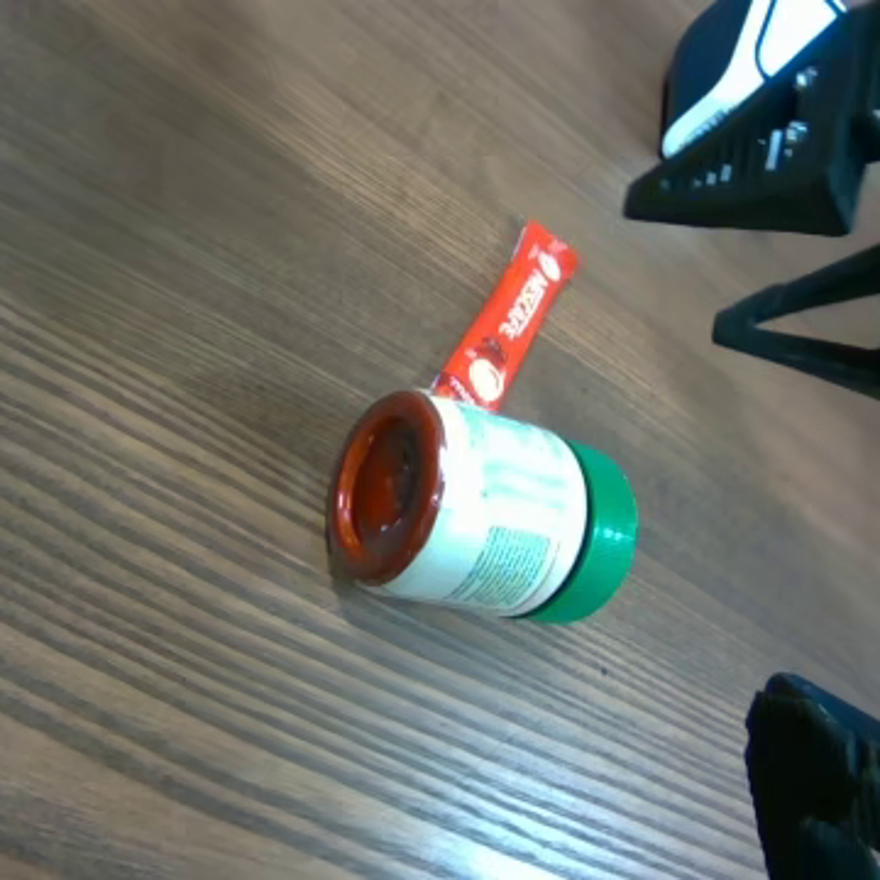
Q1. Which direction and how far sideways to align the fingertips with the orange-and-white packet? [cm] Tell me briefly.
A1. 5.3 cm to the right, roughly.

Q2. how far ahead of the gripper tips is the orange-and-white packet along its axis
[cm] Tell me briefly.
A2. About 23.0 cm.

